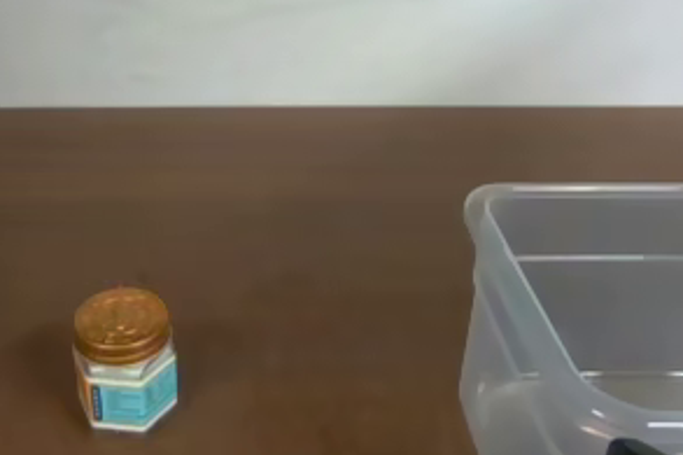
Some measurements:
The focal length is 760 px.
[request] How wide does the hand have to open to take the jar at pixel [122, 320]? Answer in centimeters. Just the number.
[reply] 4.1
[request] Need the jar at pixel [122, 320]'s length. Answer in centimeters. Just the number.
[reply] 6.0
